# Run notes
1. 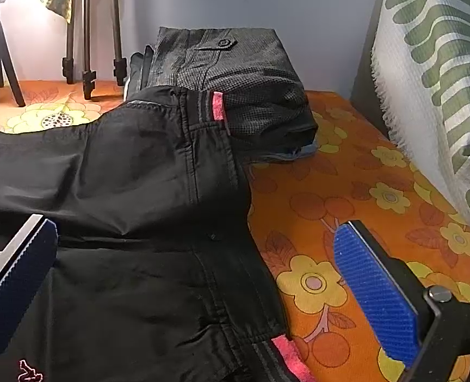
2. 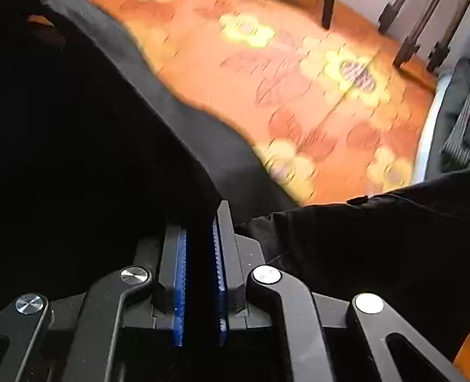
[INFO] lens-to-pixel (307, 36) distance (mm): 422
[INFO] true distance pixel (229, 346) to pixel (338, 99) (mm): 350
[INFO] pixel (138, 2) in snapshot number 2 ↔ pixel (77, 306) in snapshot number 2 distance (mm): 422
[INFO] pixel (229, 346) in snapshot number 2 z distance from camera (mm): 74
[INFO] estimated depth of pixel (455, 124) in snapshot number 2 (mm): 305
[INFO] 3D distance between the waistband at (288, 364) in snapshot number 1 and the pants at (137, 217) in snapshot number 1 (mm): 194
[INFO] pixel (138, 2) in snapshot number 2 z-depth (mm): 380
